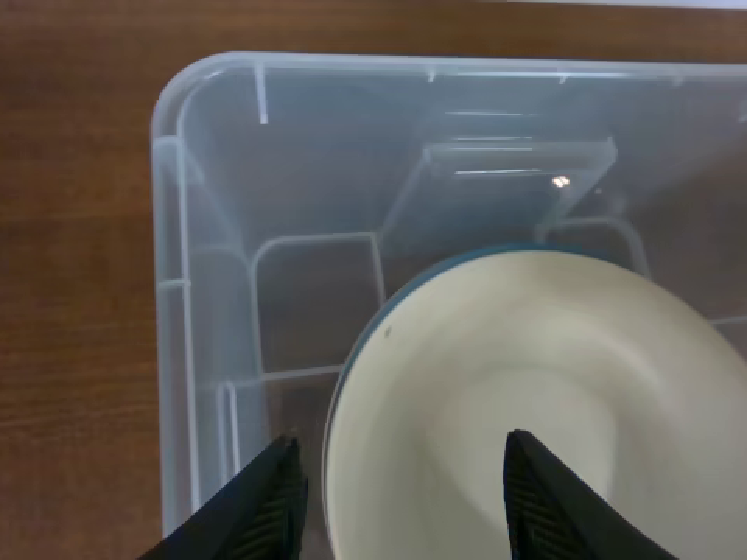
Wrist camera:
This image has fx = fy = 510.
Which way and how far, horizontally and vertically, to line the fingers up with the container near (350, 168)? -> left 2.5 centimetres; up 2.0 centimetres
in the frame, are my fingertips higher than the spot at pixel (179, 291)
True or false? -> false
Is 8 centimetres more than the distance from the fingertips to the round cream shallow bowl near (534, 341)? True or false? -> false
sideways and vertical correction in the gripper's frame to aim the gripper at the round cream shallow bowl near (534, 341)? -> right 6.5 centimetres; down 7.1 centimetres
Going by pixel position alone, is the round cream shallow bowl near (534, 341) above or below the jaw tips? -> above
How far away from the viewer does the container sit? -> approx. 21.9 centimetres
